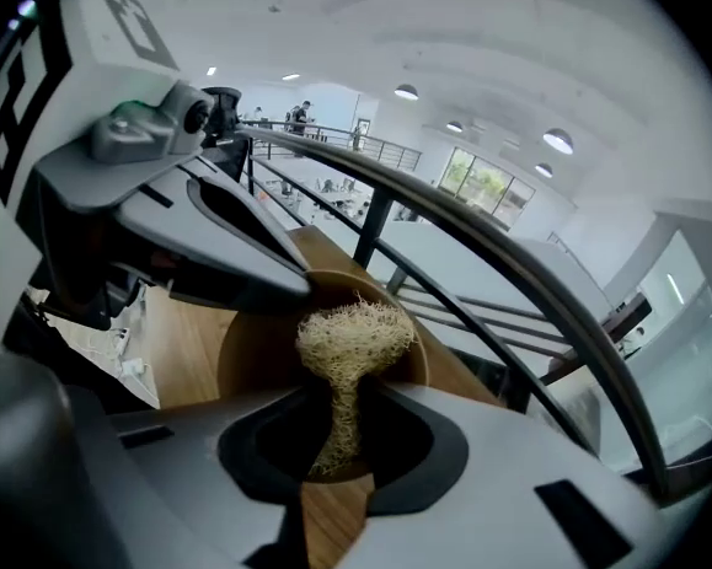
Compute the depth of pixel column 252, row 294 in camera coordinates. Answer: Pixel column 252, row 294 is at a depth of 76 mm.
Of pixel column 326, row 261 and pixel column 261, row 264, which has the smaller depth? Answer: When pixel column 326, row 261 and pixel column 261, row 264 are compared by distance to the camera, the closer is pixel column 261, row 264.
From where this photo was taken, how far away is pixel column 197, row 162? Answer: From the viewpoint of this photo, pixel column 197, row 162 is 70 mm away.
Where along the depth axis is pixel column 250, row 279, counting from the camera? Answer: The distance between the lens and pixel column 250, row 279 is 70 mm.
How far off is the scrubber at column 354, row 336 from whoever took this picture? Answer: The distance from the camera to the scrubber at column 354, row 336 comes out to 93 mm.
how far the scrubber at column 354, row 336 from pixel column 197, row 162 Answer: The straight-line distance between the scrubber at column 354, row 336 and pixel column 197, row 162 is 130 mm.
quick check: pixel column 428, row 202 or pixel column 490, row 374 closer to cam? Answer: Looking at pixel column 428, row 202 and pixel column 490, row 374, the camera sits closer to pixel column 428, row 202.
